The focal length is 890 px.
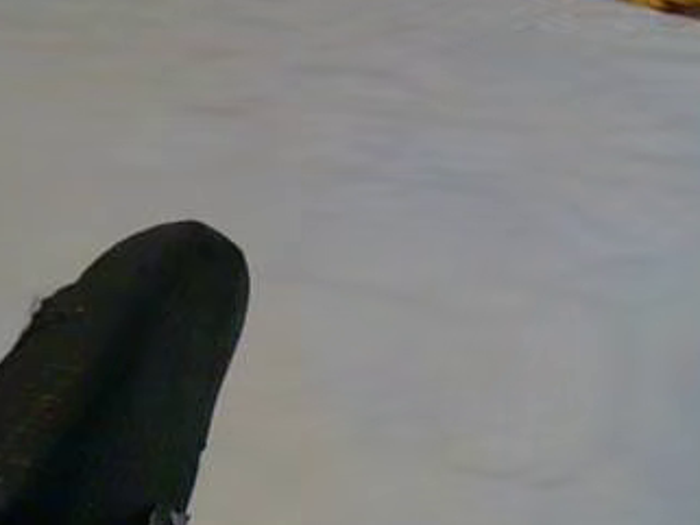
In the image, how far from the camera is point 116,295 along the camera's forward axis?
0.08 metres

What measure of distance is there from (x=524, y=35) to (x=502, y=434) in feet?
1.39

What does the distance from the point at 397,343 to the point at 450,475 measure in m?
0.08

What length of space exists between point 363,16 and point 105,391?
76.9 centimetres

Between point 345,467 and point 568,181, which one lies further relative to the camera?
point 568,181

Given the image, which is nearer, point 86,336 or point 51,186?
point 86,336

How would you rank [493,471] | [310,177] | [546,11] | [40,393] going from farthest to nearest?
[546,11] > [310,177] > [493,471] > [40,393]

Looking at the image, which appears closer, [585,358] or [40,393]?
[40,393]

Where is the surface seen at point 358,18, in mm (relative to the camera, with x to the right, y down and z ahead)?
(10, -221, 800)

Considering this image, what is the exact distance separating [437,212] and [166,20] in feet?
1.44

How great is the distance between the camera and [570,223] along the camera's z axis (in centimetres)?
50.7

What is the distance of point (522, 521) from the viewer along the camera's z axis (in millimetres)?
368

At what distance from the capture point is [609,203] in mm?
517

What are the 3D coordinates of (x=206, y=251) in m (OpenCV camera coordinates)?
(-0.015, -0.001, 0.098)

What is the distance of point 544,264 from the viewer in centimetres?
48.1

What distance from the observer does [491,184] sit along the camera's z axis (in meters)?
0.55

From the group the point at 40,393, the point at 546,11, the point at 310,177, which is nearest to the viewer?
the point at 40,393

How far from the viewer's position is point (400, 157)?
0.59 m

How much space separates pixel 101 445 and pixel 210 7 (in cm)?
84.3

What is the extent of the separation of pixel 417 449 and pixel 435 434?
0.036 feet

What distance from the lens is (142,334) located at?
0.08 m

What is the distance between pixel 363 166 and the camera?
1.923 feet

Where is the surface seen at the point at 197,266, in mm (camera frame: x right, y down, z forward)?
(-15, 0, 95)
